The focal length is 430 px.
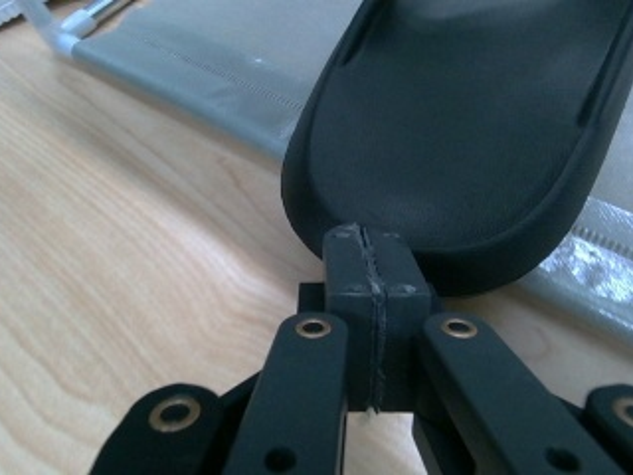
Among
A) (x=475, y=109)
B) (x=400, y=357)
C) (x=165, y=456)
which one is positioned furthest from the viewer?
(x=475, y=109)

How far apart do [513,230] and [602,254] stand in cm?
6.2

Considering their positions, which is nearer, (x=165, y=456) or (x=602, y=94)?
(x=165, y=456)

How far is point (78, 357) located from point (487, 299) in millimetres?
136

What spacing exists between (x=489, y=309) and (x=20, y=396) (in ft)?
0.504

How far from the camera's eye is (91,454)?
129 mm

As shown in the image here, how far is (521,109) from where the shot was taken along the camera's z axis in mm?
115

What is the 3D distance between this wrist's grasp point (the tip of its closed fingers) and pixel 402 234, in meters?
0.018

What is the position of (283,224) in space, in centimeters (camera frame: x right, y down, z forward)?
(-1.2, -0.5, 16.1)

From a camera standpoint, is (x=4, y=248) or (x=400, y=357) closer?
(x=400, y=357)

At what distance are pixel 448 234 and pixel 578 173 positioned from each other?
0.112 ft

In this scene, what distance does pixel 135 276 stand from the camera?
0.158 metres

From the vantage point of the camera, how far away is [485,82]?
0.124 meters

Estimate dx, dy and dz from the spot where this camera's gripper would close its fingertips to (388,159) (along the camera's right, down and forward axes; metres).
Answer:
(0.008, -0.027, 0.002)

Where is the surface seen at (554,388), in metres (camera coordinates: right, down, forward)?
(0.068, 0.043, 0.121)

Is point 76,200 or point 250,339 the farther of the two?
point 76,200

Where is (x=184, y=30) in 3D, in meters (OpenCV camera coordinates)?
(-0.068, -0.107, 0.223)

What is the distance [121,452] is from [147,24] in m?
0.238

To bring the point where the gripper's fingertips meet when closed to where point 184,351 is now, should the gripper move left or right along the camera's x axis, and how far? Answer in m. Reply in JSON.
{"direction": "left", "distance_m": 0.054}

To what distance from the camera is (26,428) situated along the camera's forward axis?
135 millimetres

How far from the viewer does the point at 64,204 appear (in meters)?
0.180

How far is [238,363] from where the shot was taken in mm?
137

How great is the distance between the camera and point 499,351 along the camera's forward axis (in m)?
0.065

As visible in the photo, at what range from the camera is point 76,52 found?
0.222 meters

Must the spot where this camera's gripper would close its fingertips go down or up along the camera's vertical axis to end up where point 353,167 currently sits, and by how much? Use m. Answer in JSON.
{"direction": "up", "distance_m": 0.025}

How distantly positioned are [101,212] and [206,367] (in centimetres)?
8.2

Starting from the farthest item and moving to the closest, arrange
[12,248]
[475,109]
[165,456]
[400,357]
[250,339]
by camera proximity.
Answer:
[12,248] → [250,339] → [475,109] → [400,357] → [165,456]
